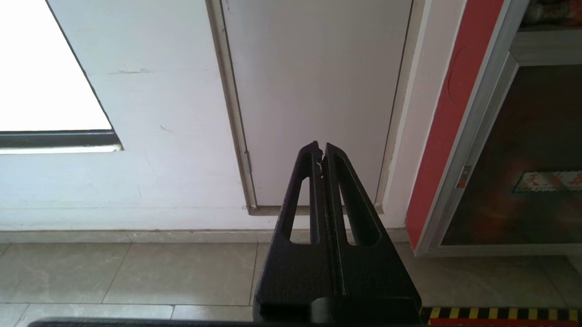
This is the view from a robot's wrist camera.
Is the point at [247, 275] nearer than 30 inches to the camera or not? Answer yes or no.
no
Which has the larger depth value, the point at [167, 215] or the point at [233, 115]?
the point at [167, 215]
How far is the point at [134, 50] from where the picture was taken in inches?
34.9 inches
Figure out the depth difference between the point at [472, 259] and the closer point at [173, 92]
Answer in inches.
11.6 inches
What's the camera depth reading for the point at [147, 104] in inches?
39.4 inches
